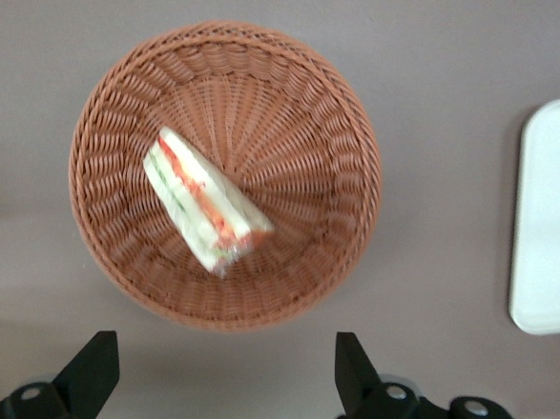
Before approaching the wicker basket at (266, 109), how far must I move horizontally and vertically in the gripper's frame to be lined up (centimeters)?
Right 2.3 cm / up 12.6 cm
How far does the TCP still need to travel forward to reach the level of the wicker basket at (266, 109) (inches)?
~8.9 in
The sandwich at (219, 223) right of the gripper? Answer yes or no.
No
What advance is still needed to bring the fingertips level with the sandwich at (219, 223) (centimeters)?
~13.1 cm
